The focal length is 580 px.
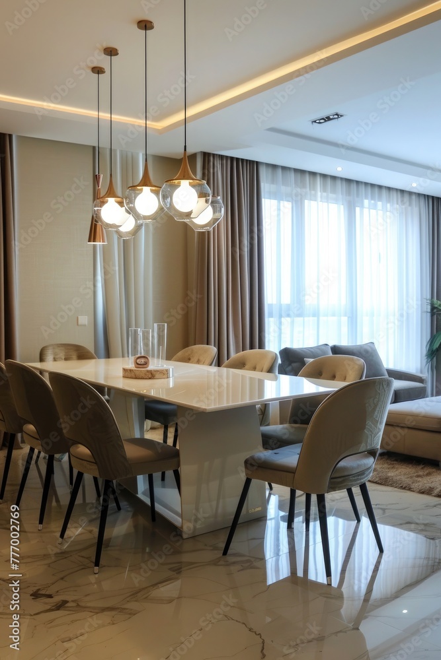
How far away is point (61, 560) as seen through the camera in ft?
8.41

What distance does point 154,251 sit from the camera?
559 centimetres

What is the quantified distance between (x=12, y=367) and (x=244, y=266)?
323 cm

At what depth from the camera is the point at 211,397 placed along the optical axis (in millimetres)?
2412

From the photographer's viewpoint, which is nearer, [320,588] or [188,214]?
[320,588]

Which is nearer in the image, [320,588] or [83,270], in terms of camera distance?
[320,588]

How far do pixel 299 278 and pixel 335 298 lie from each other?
26.2 inches

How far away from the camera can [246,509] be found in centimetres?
304

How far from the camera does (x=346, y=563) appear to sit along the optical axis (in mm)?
2523

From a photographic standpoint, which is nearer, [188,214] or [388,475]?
[188,214]

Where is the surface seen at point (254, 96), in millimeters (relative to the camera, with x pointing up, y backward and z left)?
(1582, -3938, -228)

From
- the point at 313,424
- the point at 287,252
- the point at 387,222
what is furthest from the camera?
the point at 387,222

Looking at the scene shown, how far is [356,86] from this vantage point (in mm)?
3789

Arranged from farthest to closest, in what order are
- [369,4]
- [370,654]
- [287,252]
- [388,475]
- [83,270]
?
1. [287,252]
2. [83,270]
3. [388,475]
4. [369,4]
5. [370,654]

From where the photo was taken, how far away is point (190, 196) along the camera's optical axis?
2930 mm

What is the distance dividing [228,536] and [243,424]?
0.59 m

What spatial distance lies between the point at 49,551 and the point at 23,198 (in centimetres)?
316

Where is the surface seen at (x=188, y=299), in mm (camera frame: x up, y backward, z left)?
(305, -5777, 322)

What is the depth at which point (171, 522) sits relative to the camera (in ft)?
9.57

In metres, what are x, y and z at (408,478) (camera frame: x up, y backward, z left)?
(-0.96, -3.75, -1.21)

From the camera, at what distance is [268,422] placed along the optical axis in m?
4.32

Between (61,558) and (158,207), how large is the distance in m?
1.93

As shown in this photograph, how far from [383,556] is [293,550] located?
15.7 inches
